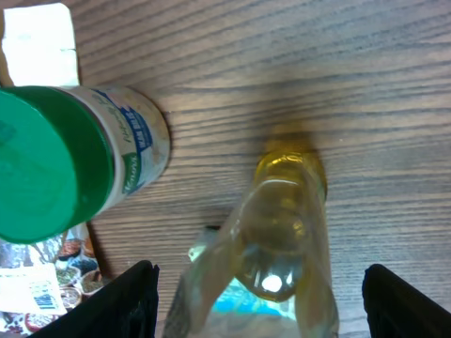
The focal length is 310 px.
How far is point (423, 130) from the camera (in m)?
0.174
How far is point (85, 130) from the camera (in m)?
0.127
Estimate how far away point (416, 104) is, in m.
0.171
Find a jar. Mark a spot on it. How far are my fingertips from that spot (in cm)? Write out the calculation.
Where the fingertips would meet: pixel (268, 279), depth: about 9.5 cm
Jar: pixel (69, 144), depth: about 11.8 cm
Ahead = object depth - fingertip depth = 11.8 - 9.5 = 2.3 cm
Right of the fingertips: about -7.7 cm
Down from the fingertips: about -4.4 cm
Distance = sqrt(ahead^2 + right^2 + down^2) = sqrt(2.3^2 + (-7.7)^2 + (-4.4)^2) = 9.2 cm
